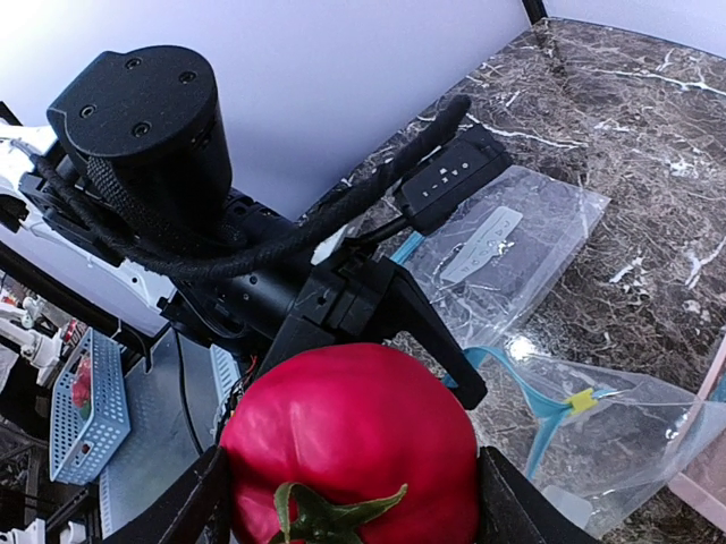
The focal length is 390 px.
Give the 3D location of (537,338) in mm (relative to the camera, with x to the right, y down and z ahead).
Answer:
(159, 56, 307)

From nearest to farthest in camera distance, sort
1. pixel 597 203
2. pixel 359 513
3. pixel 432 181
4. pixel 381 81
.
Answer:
1. pixel 359 513
2. pixel 432 181
3. pixel 597 203
4. pixel 381 81

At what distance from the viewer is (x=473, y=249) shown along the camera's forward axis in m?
0.39

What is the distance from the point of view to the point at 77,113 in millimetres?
105

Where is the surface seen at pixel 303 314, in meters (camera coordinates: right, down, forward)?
(-0.018, 0.015, 0.143)

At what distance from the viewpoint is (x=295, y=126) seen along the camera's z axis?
573mm

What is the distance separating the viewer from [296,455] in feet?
0.25

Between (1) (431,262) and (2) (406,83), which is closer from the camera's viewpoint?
(1) (431,262)

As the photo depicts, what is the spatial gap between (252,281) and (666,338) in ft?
1.01

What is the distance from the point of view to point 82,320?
1.876 ft

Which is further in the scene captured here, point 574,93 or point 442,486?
point 574,93

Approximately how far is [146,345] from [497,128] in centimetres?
69.7

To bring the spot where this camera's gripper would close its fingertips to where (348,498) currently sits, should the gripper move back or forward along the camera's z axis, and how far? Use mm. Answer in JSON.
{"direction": "back", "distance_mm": 22}

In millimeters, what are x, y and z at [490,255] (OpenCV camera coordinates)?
(139, -17, 375)

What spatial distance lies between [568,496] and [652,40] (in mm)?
616

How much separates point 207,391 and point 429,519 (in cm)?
50.4

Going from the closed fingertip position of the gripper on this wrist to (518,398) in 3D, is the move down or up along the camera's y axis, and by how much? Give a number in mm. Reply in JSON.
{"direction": "down", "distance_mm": 51}

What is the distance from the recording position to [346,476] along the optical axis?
0.236 feet

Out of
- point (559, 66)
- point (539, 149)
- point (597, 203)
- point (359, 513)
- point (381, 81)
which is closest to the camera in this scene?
point (359, 513)

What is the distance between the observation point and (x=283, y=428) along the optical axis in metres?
0.08

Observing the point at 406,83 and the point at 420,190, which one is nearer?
the point at 420,190

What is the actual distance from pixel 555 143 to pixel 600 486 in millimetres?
370

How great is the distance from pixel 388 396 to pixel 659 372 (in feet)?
0.91

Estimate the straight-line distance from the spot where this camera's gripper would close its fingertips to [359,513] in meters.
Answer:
0.03

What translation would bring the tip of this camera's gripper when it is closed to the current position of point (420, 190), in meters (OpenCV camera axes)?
(0.027, -0.086, 0.062)

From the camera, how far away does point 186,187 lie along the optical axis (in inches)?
5.13

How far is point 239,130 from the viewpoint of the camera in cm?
54.2
